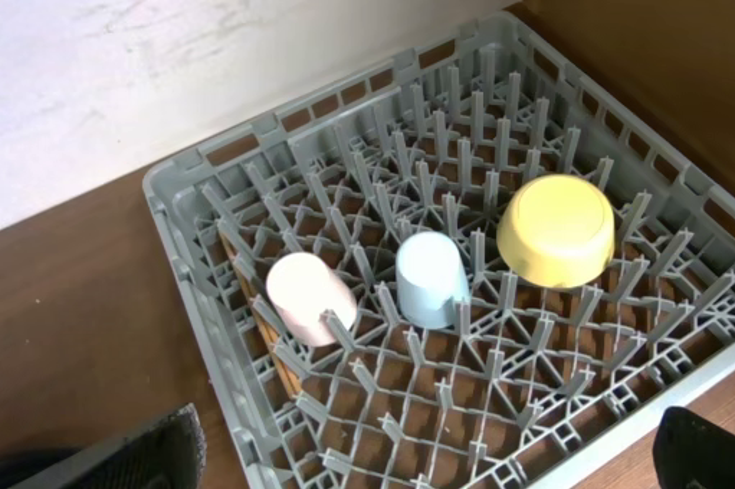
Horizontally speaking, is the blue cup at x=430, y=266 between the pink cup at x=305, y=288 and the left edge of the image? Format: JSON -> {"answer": "no"}
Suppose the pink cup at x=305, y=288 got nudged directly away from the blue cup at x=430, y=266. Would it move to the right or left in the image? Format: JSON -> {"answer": "left"}
